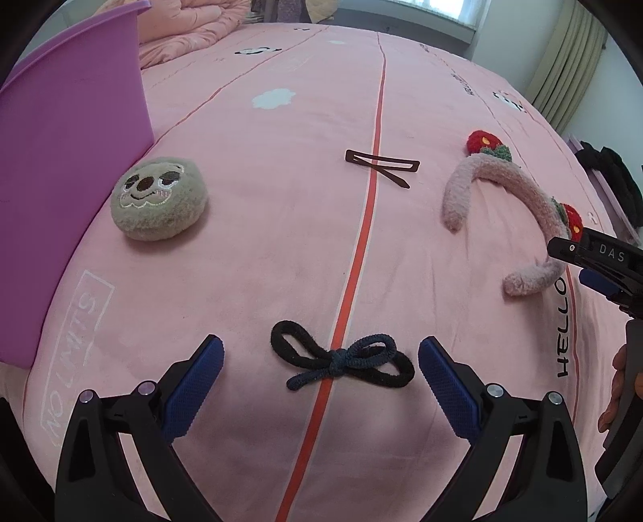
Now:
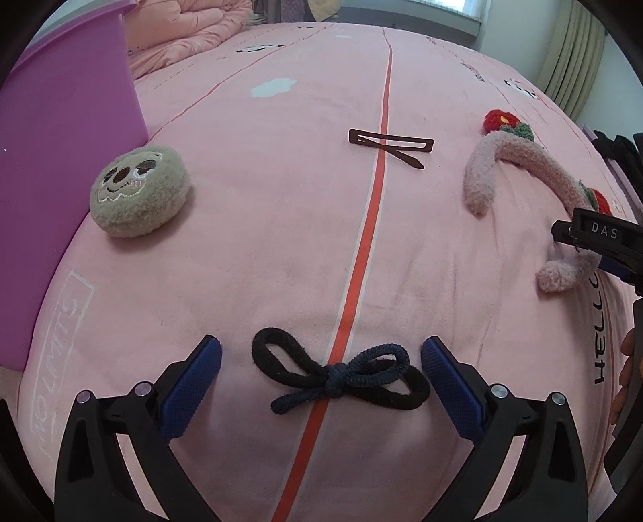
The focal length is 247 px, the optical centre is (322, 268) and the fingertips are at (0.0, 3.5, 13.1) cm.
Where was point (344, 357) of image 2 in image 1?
[343, 344]
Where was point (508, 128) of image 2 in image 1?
[488, 150]
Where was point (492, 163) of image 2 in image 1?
[469, 185]
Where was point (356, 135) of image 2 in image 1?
[351, 155]
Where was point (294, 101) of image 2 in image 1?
[293, 115]
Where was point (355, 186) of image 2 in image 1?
[351, 201]
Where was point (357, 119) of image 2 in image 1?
[351, 136]
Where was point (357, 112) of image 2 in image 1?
[351, 129]
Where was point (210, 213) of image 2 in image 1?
[224, 221]
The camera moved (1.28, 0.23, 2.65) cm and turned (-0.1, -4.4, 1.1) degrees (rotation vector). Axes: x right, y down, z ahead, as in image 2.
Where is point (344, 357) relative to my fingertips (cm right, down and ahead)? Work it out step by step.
Same point in image 1: (343, 344)
Lens distortion: small
Corrected for the turn = (343, 344) rotated by (0.1, 4.4, -1.1) degrees = (364, 344)
Disparity in x = 364 - 344 = 20 px
Pixels from centre = 364 - 322 = 42 px
Depth = (focal length · move right - pixels from centre · move ahead) / disparity = (247 · 1.28 - 42 · 2.65) / 20 = (316.16 - 111.3) / 20 = 204.86 / 20 = 10.2 cm
Right of the camera ≈ 1.0 cm
Down from the camera ≈ 3.8 cm
From the fingertips = (right, down, depth) - fingertips = (1.0, 3.8, 10.2) - (0.0, 3.5, 13.1) = (1.0, 0.3, -2.9) cm
Would the fingertips close on that exact spot? maybe
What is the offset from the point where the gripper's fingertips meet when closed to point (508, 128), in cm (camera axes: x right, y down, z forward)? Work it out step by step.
Same point in image 1: (488, 150)
Lens distortion: too large to triangulate
Depth ≈ 15.6 cm
Right of the camera ≈ 17.9 cm
Down from the camera ≈ -13.5 cm
From the fingertips = (right, down, depth) - fingertips = (17.9, -13.5, 15.6) - (0.0, 3.5, 13.1) = (17.9, -17.0, 2.5) cm
Would the fingertips close on that exact spot? no
